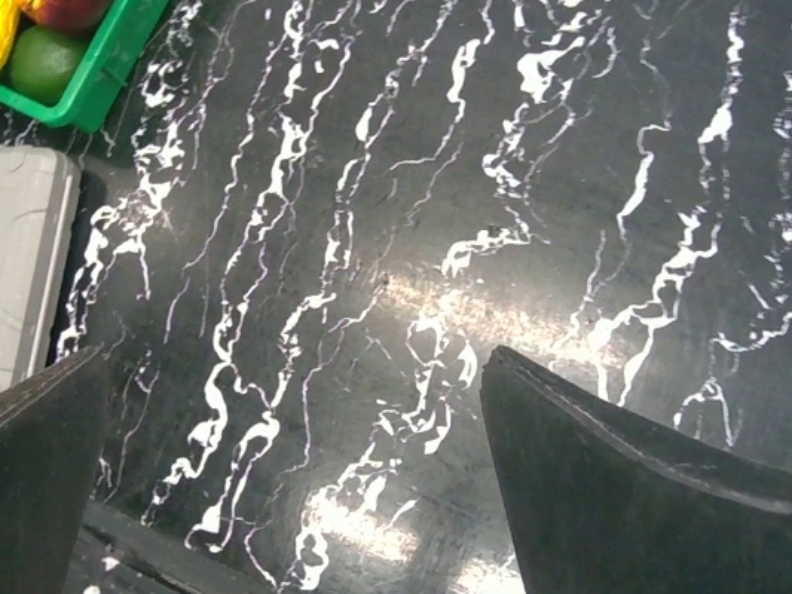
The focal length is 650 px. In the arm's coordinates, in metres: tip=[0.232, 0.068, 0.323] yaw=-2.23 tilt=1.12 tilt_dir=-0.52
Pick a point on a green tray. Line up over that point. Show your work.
Green tray: at (124, 31)
Where the gripper would land: (413, 401)
Offset right in the image ≈ -0.214 m
Offset up in the image ≈ 0.294 m
Image right, in the arm's axes = (cos(yaw), sin(yaw)) = (cos(-2.23), sin(-2.23)) = (-0.612, -0.790)
Image up, in the arm's axes = (-sin(yaw), cos(yaw)) = (0.790, -0.612)
Move = offset right × image right + offset up × image up = -0.214 × (-0.612, -0.790) + 0.294 × (0.790, -0.612) = (0.363, -0.011) m
Target = tip + move = (0.232, 0.068) + (0.363, -0.011) = (0.595, 0.057) m
Distance to move = √(0.363² + (-0.011)²) = 0.363 m
Lined up before the move (within 0.02 m)? 0.363 ≥ 0.02, so no
